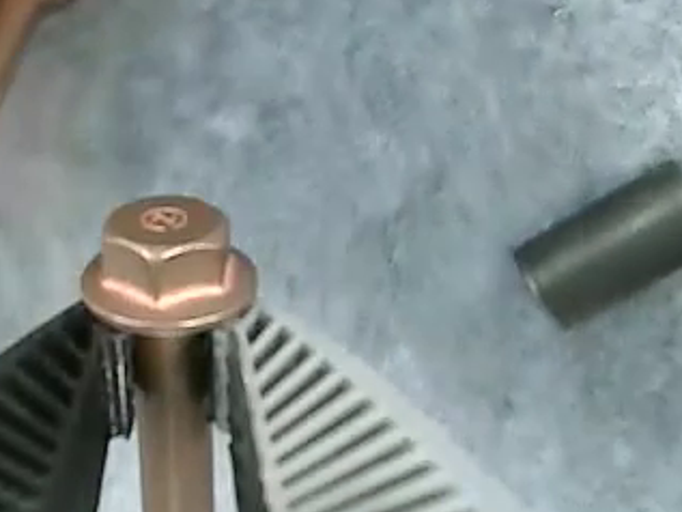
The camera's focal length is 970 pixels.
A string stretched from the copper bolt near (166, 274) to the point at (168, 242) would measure 4 millimetres.
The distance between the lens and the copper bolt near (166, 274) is 116 millimetres.
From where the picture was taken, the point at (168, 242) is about 116 millimetres away.
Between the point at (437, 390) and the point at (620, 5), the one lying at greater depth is the point at (437, 390).
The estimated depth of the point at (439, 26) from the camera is 182 millimetres.
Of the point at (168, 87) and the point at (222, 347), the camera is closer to the point at (222, 347).
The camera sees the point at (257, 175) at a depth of 193 millimetres.
